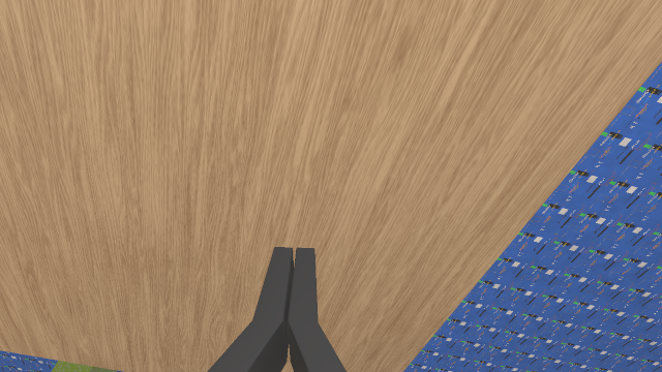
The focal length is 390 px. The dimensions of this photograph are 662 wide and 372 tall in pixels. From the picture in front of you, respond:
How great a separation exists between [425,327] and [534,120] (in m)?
0.380

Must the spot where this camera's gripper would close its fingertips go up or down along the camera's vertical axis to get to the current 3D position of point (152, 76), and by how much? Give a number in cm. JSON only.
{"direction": "up", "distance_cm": 13.1}

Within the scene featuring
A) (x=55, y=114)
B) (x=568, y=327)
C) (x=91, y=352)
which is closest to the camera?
(x=55, y=114)

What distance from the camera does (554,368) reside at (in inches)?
85.11

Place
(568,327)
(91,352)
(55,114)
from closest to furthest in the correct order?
(55,114) → (91,352) → (568,327)

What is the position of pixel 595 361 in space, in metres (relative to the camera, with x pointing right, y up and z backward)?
(1.410, -0.935, -2.092)

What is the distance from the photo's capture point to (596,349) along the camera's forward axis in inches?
79.63

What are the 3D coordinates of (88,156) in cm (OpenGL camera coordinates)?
(-27.7, 3.4, -44.7)

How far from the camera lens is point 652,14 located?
12.72 inches

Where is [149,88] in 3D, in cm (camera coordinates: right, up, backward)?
(-18.0, 9.7, -38.9)

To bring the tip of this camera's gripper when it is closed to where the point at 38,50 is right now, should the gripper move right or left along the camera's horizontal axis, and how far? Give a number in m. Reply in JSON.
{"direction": "left", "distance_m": 0.265}

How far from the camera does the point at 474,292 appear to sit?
1.781 metres

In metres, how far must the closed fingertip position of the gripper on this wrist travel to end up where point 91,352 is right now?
0.819

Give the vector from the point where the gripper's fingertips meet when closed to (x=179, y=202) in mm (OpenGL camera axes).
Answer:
(-177, 5, -367)

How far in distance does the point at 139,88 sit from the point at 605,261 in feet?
6.033

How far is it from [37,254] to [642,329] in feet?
7.897

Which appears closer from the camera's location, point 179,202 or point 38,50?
point 38,50

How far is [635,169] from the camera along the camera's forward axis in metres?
1.319

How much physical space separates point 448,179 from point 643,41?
20.7 cm

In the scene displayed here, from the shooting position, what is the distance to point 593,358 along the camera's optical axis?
207.4 centimetres

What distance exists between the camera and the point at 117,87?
39.0 cm

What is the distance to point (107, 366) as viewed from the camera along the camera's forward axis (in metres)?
0.774

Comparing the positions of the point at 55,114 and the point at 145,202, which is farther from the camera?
the point at 145,202

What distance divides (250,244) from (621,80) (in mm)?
445

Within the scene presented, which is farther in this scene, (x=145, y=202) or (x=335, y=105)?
(x=145, y=202)

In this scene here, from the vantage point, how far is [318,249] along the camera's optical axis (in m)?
0.526

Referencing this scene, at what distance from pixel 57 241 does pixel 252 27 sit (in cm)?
42.7
